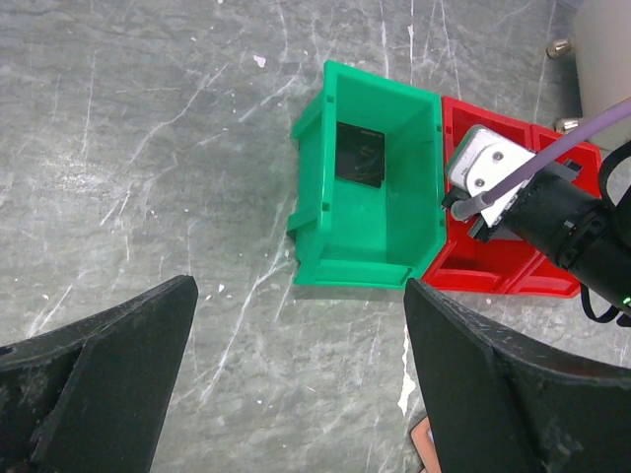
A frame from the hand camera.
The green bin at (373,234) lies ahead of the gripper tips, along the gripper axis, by 17.9 centimeters.
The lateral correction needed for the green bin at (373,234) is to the right.
